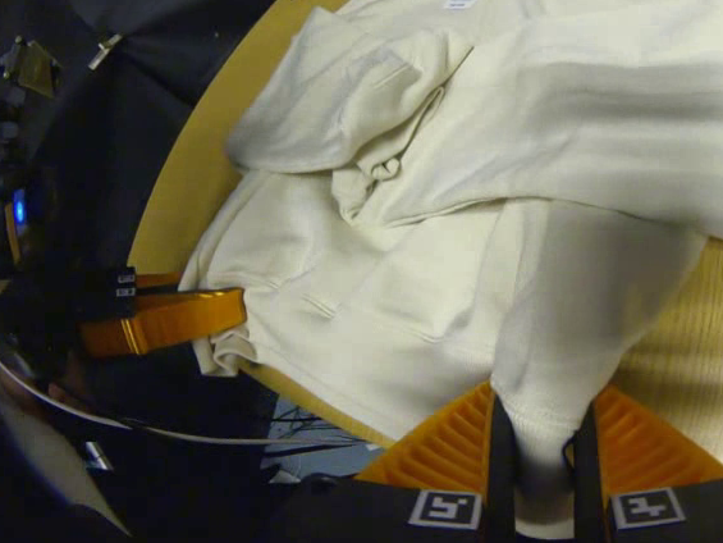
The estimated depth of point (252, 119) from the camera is 40.2 centimeters.
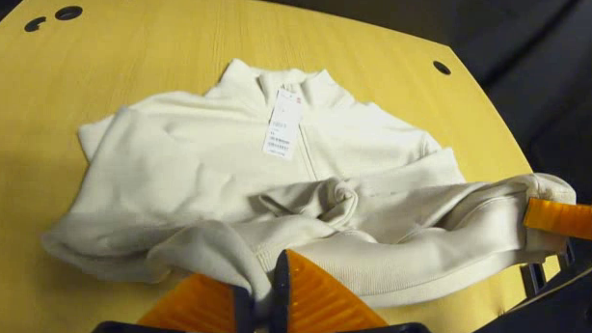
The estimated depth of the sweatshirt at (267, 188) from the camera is 38.7 centimeters.
